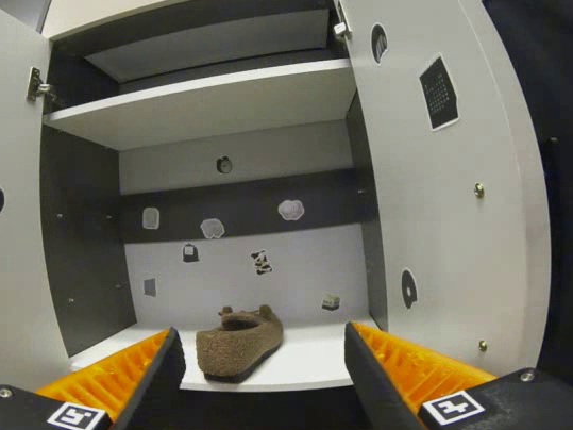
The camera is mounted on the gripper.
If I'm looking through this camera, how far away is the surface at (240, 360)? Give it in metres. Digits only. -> 0.40
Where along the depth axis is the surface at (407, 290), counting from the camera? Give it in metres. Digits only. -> 0.30
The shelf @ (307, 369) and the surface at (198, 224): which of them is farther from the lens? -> surface at (198, 224)
